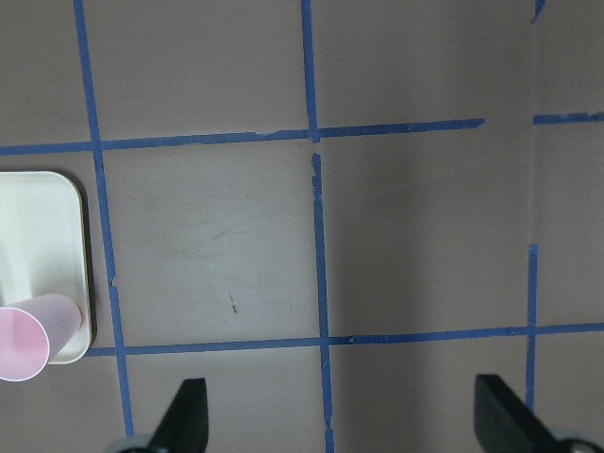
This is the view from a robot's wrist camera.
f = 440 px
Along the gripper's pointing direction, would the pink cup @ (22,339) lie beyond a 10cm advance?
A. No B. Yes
B. Yes

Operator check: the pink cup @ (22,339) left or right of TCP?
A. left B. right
A. left

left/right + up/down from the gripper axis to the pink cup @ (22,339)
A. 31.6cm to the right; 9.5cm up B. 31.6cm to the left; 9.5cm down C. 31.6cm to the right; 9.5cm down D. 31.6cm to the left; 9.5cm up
B. 31.6cm to the left; 9.5cm down

